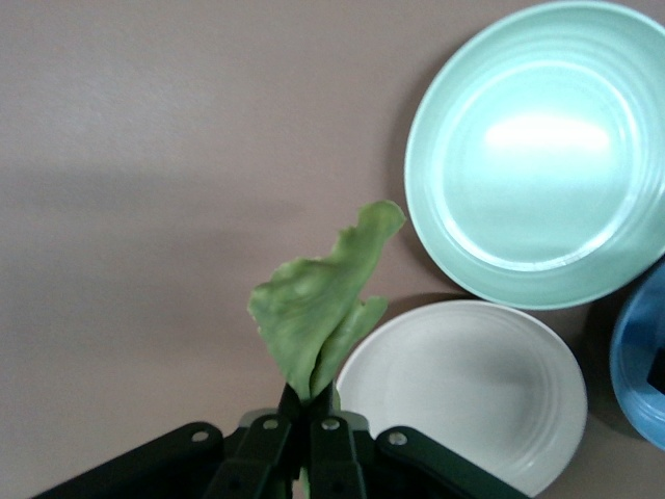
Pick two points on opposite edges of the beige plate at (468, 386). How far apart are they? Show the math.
Actual span: about 18.7 cm
Opposite edges: (364, 342), (584, 426)
Span in pixels = sqrt((584 - 364)^2 + (426 - 342)^2) = 235 px
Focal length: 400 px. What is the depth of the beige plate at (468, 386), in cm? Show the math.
Distance = focal length * actual span / span in pixels = 400 * 18.7 / 235 = 31.8 cm
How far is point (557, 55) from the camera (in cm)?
26.3
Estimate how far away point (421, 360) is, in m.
0.324
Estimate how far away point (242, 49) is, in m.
0.277
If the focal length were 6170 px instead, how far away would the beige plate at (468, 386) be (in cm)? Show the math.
Distance = focal length * actual span / span in pixels = 6170 * 18.7 / 235 = 491.0 cm
